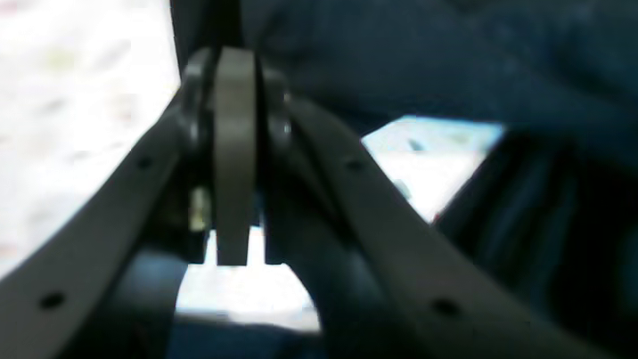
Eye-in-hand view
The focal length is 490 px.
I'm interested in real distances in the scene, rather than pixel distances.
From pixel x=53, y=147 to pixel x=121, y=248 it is 143 mm.
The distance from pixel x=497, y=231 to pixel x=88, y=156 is 171 mm.
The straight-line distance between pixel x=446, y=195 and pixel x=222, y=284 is 100 mm.
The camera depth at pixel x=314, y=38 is 189 mm.
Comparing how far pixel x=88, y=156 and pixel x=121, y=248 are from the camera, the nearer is pixel x=121, y=248.
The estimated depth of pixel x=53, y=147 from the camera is 180 mm.
